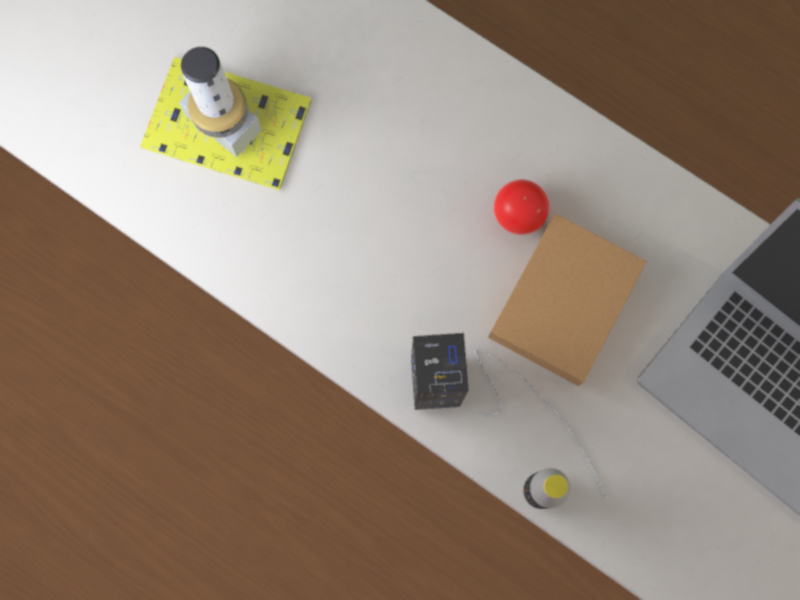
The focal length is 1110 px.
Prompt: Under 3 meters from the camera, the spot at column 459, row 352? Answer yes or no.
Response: Yes.

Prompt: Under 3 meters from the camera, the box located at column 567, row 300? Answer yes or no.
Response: Yes.

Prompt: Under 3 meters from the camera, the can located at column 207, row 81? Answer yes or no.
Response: Yes.

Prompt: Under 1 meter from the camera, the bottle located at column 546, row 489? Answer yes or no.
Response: No.

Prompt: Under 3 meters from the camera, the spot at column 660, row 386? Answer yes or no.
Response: Yes.

